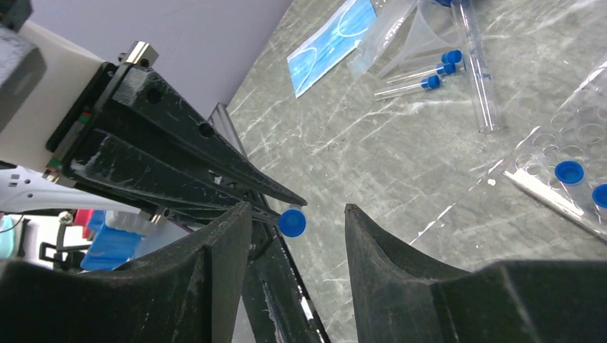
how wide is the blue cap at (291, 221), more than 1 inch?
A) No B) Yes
A

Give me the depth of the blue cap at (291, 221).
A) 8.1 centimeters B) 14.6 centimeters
B

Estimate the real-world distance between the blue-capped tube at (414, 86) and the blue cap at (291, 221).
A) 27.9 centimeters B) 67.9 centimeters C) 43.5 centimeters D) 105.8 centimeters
A

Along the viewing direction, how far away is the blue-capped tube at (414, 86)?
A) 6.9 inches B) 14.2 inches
B

